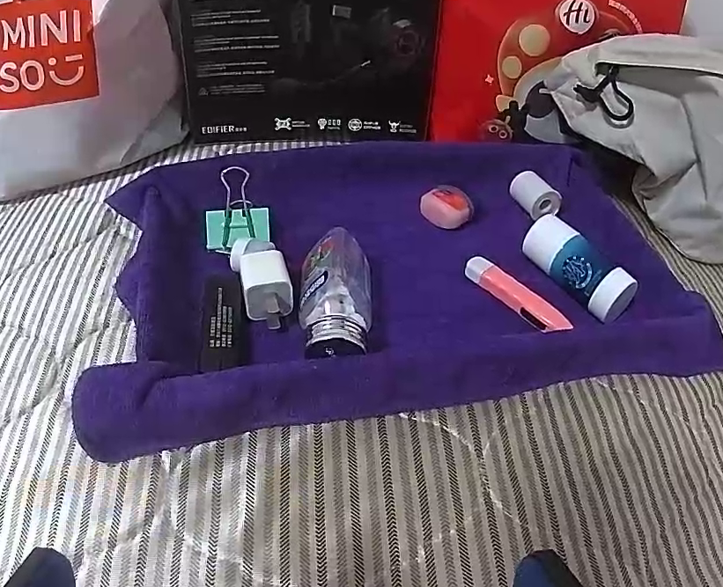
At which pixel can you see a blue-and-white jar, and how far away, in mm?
(579, 267), 321 mm

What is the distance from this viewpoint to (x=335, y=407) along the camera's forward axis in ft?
0.831

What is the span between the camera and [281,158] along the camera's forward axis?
38.6 centimetres

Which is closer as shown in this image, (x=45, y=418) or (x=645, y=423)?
(x=45, y=418)

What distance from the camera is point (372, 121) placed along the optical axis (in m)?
0.470

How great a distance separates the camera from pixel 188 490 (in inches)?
8.90

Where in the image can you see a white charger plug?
[264, 283]

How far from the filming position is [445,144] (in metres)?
0.413

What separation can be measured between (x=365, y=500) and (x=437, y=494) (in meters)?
0.034

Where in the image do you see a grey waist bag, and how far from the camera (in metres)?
[718,143], 0.340 metres

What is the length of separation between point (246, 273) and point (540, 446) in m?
0.183

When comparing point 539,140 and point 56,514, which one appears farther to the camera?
point 539,140

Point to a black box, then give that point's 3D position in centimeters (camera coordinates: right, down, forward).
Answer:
(304,19), at (-3.9, -22.6, 40.1)

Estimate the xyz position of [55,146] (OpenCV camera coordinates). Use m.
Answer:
(-0.235, -0.128, 0.371)

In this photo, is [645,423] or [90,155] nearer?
[645,423]

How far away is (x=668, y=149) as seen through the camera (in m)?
0.367

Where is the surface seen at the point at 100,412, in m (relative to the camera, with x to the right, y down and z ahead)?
(-0.113, 0.049, 0.211)

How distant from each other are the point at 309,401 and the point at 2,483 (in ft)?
0.538

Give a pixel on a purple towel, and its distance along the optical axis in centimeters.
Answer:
(392,380), 25.1 centimeters

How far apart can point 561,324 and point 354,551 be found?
18.0 cm

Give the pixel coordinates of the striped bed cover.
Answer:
(304, 539)

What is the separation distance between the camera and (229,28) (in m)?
0.397

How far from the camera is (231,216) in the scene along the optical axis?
34.3 cm
